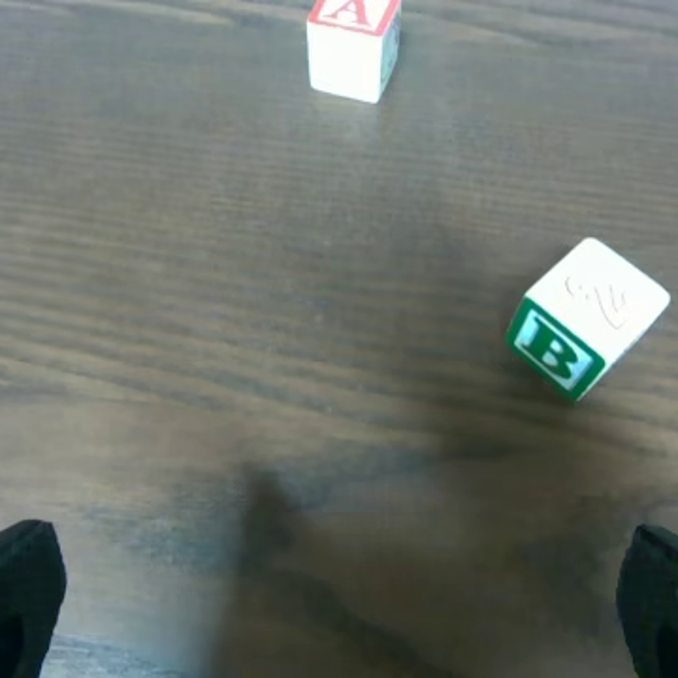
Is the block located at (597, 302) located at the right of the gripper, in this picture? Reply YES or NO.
YES
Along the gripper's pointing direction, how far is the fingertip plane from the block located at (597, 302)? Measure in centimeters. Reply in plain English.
Along where the gripper points, the separation between its tips and the block located at (597, 302) is 8.9 cm.
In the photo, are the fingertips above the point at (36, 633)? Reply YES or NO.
YES.
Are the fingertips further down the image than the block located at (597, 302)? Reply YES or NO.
YES.
